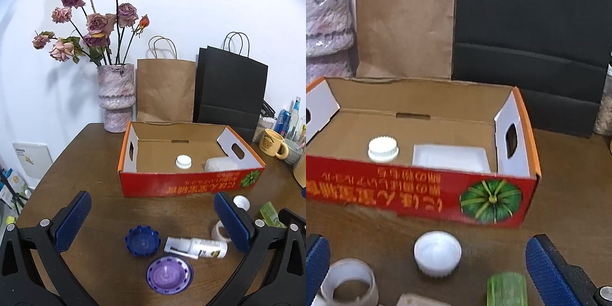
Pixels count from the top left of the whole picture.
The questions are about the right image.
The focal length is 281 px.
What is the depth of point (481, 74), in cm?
42.9
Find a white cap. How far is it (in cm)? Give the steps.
Position in the image: (437, 253)
Endpoints: (413, 254), (461, 254)
Size in pixels = 461 - 413 = 48 px
Real size ~ 4.1 cm
Distance = focal length * real size / size in pixels = 281 * 4.1 / 48 = 24.0 cm
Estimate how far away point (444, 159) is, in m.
0.302
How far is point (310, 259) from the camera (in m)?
0.087
